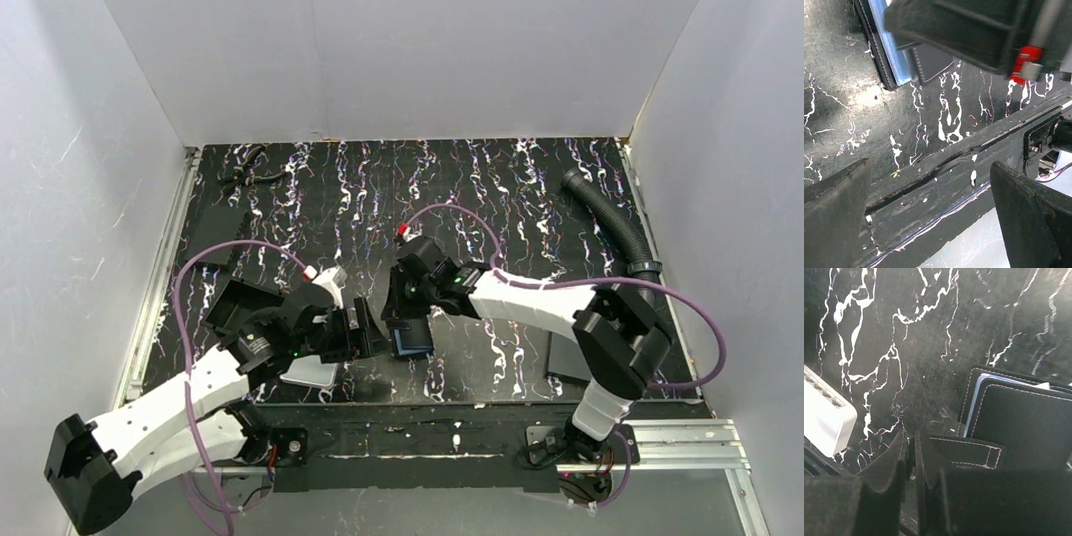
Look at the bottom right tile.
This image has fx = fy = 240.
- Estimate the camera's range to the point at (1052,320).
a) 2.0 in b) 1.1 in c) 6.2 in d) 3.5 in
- c
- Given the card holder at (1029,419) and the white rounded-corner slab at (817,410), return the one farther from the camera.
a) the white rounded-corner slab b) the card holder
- a
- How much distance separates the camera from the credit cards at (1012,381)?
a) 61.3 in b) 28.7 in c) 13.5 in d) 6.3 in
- d
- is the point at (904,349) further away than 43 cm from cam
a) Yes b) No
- b
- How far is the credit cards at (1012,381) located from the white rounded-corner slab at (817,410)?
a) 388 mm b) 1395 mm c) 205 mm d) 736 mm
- c
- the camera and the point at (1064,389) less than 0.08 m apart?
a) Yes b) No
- b
